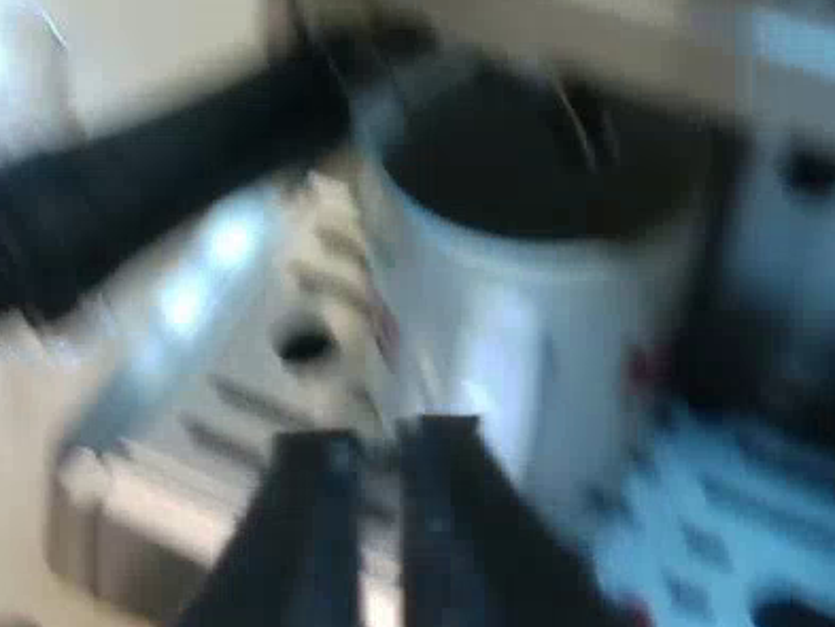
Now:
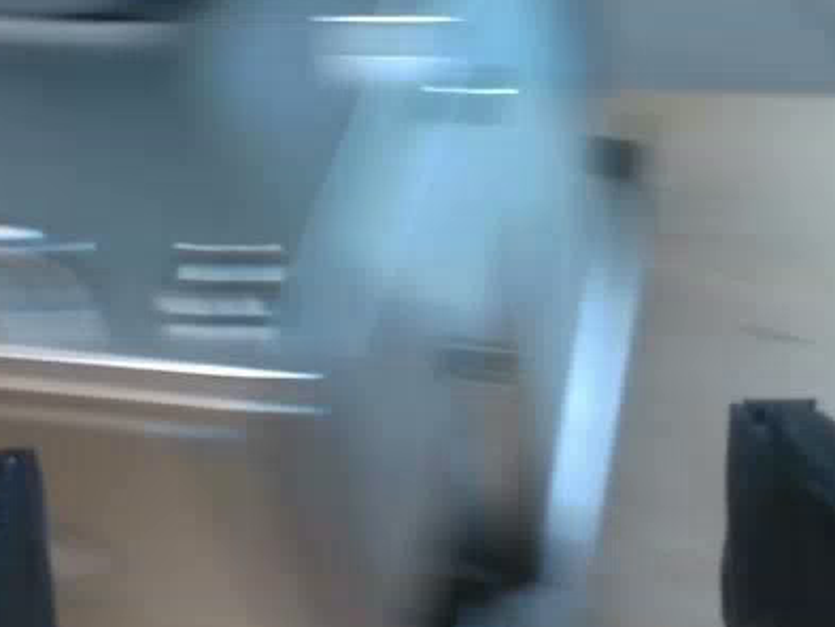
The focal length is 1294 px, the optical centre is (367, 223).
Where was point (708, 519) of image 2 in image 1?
out of view
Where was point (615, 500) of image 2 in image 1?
out of view
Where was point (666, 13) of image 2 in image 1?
out of view
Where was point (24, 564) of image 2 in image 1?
on the gripper
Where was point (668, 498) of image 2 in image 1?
out of view
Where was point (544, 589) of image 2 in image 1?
out of view
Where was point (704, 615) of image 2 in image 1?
out of view
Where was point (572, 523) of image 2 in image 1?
out of view
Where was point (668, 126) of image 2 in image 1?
out of view
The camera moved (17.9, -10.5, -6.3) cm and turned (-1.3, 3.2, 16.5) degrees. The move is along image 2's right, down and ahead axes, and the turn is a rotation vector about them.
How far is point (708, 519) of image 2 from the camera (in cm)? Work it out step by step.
Same point in image 1: out of view, so can't triangulate
Estimated depth ≈ 47.6 cm
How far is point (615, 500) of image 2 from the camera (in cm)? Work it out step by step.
Same point in image 1: out of view, so can't triangulate
Estimated depth ≈ 48.6 cm
